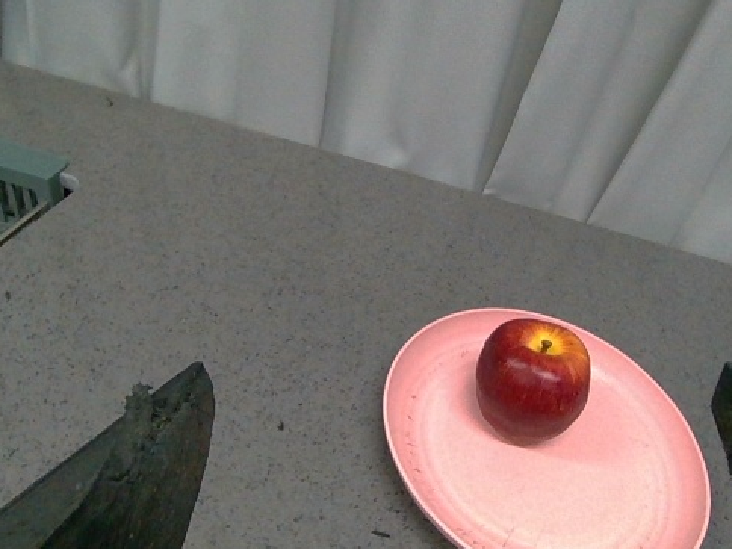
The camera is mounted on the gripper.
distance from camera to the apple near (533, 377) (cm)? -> Somewhere near 37.2cm.
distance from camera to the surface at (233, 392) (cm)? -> Somewhere near 41.5cm.
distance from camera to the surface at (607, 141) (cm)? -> Somewhere near 64.1cm.
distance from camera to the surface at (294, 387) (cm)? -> Somewhere near 42.7cm.
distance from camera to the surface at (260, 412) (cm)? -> Somewhere near 40.6cm.
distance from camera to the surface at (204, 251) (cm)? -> Somewhere near 52.9cm.
